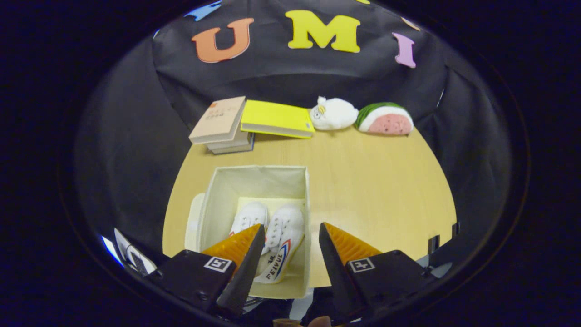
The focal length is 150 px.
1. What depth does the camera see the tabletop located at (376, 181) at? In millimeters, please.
About 411 mm.
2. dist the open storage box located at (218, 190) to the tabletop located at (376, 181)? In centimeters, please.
I get 44 cm.
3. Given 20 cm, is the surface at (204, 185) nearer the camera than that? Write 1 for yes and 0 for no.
0
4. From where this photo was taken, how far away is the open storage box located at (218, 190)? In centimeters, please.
Roughly 26 cm from the viewpoint.
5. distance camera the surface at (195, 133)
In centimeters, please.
40 cm from the camera.
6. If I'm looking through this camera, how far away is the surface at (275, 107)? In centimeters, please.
Roughly 54 cm from the viewpoint.
